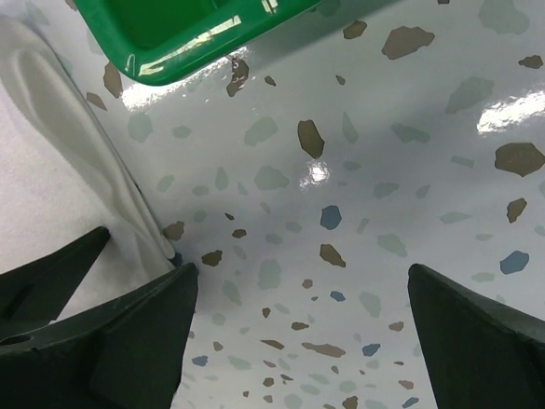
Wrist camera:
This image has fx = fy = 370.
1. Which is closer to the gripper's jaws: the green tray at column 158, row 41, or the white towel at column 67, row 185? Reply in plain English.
Comparing the green tray with the white towel, the fingertips are nearer to the green tray.
